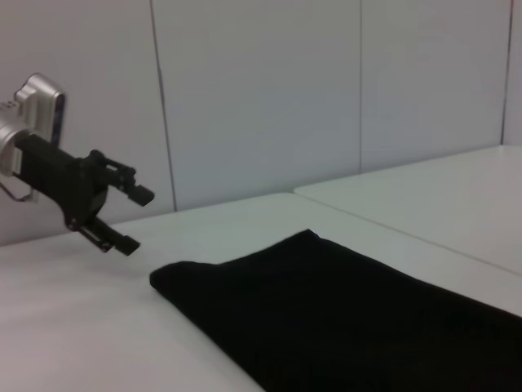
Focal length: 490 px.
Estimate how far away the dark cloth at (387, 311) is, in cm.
43.5
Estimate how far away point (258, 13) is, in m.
0.814
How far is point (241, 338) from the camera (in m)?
0.410
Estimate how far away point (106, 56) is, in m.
0.727
